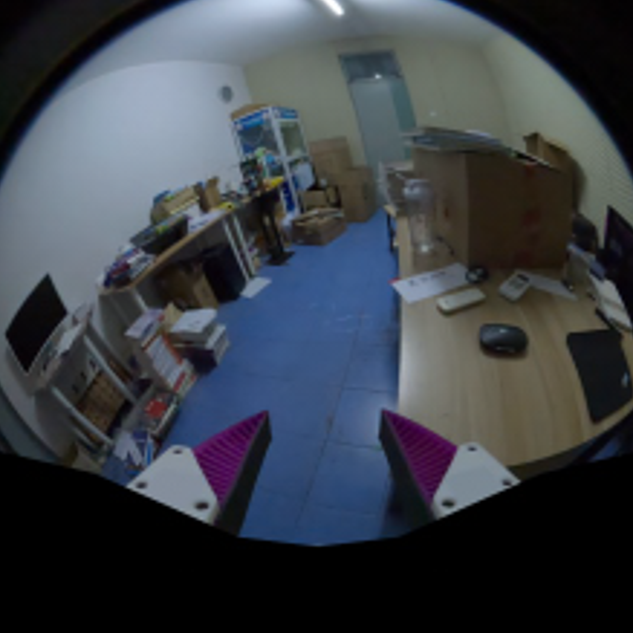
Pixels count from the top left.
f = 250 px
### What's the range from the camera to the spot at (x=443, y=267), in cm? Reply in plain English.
The spot at (x=443, y=267) sits 59.4 centimetres from the camera.

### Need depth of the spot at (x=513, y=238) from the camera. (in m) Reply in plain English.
The camera sees the spot at (x=513, y=238) at a depth of 0.472 metres.

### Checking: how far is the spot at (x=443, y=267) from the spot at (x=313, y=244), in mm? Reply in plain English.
The spot at (x=313, y=244) lies at a distance from the spot at (x=443, y=267) of about 2285 millimetres.

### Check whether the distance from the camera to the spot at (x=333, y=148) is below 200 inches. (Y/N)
Y.

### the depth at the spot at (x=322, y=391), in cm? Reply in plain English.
The camera is separated from the spot at (x=322, y=391) by 124.8 centimetres.

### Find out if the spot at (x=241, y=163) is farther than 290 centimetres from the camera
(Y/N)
N.

